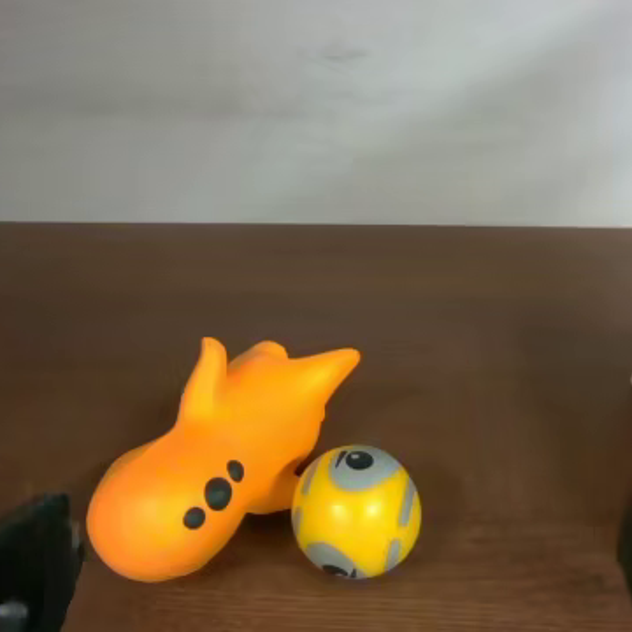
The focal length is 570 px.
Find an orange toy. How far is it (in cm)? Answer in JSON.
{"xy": [213, 474], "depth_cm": 25.0}
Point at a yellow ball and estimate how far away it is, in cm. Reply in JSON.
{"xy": [353, 509], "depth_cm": 23.5}
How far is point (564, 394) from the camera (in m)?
0.376
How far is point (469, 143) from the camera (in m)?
0.571
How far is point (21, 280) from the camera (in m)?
0.515
